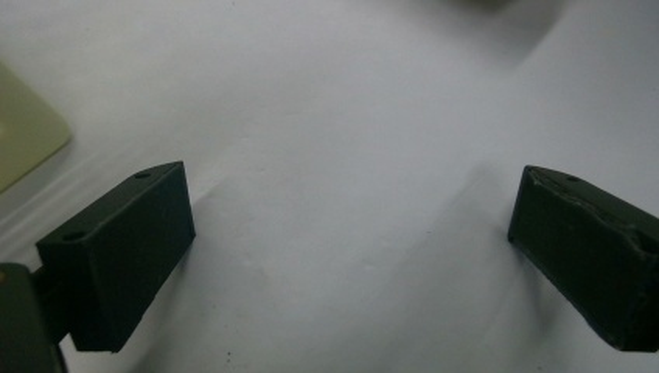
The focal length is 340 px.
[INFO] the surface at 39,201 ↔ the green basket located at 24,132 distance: 0.8 inches.
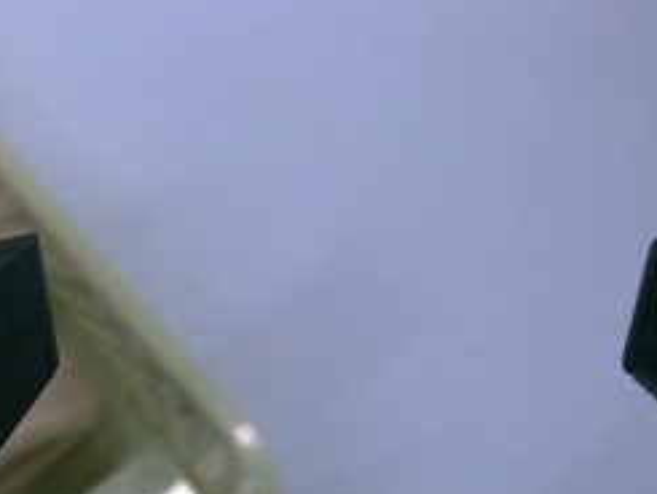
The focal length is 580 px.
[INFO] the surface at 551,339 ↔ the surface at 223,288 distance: 5.2 inches.
